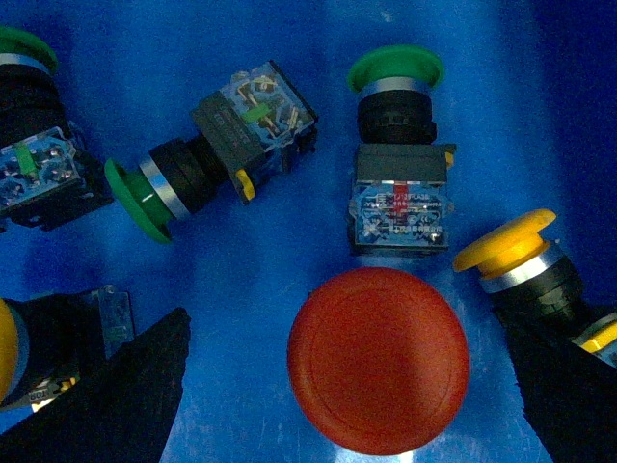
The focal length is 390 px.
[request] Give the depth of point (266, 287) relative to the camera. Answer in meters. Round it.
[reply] 0.15 meters
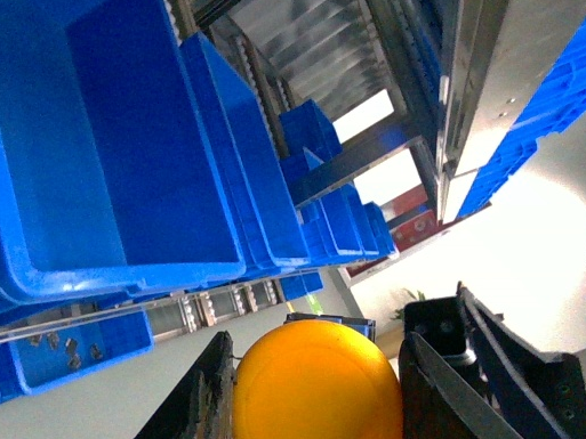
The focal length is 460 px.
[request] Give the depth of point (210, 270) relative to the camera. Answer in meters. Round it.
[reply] 0.50 meters
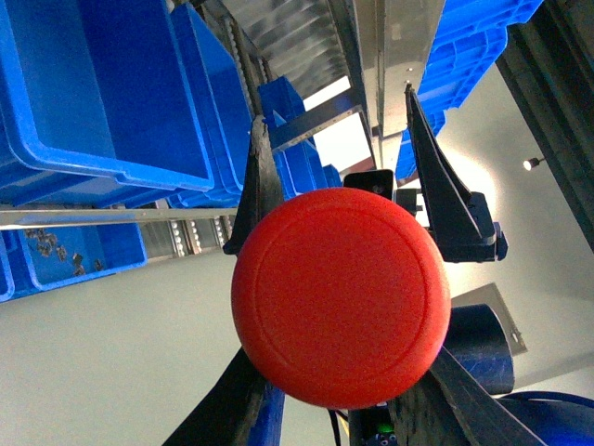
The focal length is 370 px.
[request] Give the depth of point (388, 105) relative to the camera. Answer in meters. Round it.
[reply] 0.70 meters
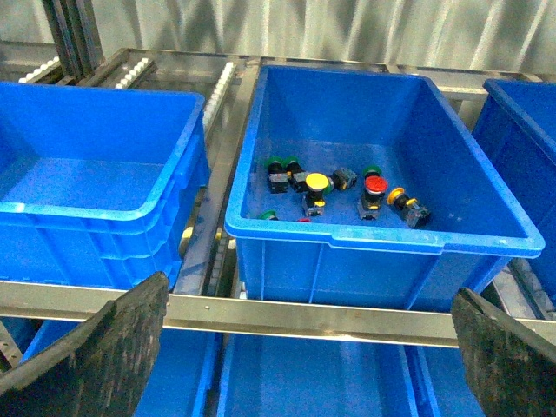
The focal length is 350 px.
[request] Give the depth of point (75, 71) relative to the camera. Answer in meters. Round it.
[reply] 1.06 meters
